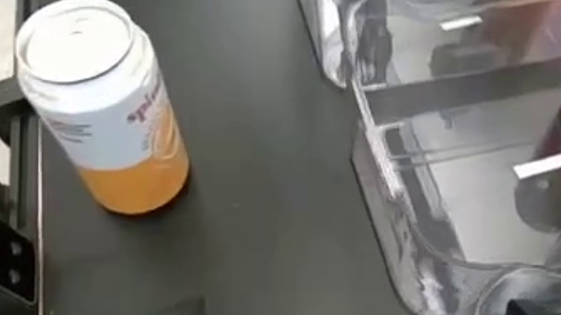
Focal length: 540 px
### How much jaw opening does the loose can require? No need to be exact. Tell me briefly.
Just about 64 millimeters.

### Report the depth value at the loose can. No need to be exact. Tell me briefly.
Estimated at 256 millimeters.

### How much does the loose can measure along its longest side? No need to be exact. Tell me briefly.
Looks like 129 millimeters.

